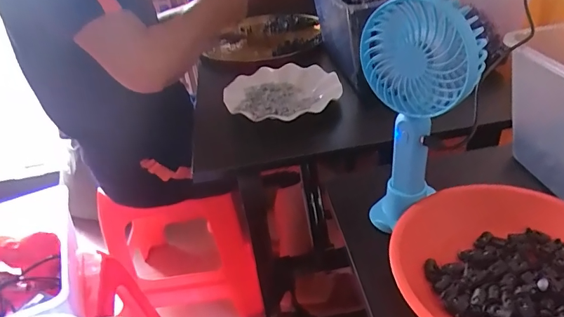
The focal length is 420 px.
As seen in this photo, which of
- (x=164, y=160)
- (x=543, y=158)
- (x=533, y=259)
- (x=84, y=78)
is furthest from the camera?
(x=164, y=160)

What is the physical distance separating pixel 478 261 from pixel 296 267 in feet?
1.300

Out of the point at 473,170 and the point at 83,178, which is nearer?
the point at 473,170

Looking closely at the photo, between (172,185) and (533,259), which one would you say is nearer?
(533,259)

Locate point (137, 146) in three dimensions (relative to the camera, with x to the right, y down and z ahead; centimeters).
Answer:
(-30.0, -2.5, 86.8)

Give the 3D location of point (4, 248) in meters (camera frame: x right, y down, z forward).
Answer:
(-0.491, 0.159, 0.741)

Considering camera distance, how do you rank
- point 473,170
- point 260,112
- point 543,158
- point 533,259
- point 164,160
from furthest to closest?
1. point 164,160
2. point 260,112
3. point 473,170
4. point 543,158
5. point 533,259

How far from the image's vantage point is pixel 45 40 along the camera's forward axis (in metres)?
0.695

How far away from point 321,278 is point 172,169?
56.1 centimetres

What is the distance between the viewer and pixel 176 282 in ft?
3.751

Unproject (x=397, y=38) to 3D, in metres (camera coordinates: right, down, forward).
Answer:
(0.099, -0.102, 0.358)

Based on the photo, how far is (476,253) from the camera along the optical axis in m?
0.378

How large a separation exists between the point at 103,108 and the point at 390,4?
607mm

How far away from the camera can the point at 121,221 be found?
1.130 metres

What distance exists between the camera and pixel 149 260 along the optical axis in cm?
152.0

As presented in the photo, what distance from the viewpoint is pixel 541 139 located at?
0.425 m

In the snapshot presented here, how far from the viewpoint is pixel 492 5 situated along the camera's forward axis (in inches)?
29.18

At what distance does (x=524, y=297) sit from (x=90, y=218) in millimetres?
1635

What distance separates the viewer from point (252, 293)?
1232mm

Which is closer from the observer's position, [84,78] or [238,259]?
[84,78]

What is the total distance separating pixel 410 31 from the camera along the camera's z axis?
33.9cm

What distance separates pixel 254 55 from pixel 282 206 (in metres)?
0.548

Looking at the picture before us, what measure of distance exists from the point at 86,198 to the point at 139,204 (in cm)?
79.7
